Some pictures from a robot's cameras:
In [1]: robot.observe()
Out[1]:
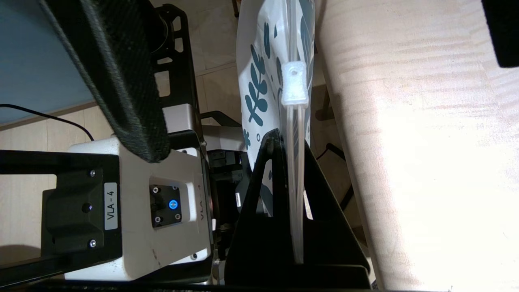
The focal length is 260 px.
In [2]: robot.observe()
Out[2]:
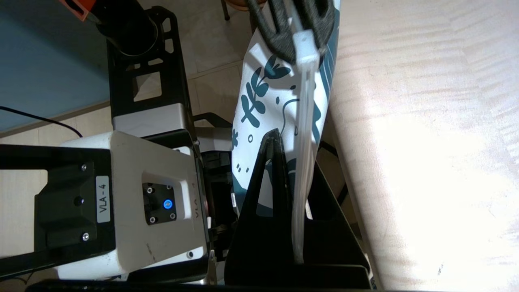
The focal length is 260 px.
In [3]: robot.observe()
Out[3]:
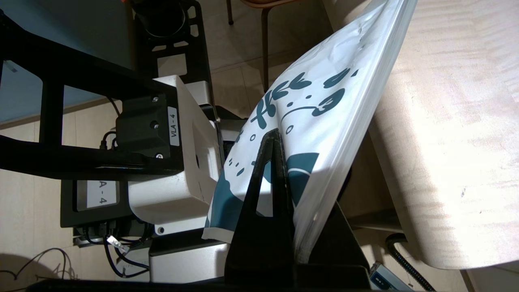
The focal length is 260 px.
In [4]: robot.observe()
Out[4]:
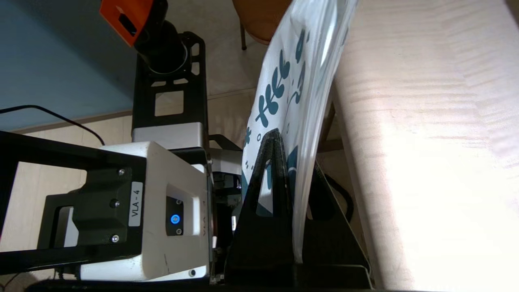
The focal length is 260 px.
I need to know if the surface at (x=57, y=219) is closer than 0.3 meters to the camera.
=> No
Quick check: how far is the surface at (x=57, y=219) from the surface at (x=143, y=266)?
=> 0.341 meters
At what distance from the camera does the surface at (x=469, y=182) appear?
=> 0.264 meters
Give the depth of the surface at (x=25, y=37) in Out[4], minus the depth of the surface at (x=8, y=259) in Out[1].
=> -0.455 meters
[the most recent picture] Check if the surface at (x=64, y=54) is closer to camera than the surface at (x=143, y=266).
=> No
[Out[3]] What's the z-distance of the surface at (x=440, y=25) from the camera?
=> 0.318 meters
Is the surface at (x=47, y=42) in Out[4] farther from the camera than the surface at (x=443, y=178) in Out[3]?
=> Yes
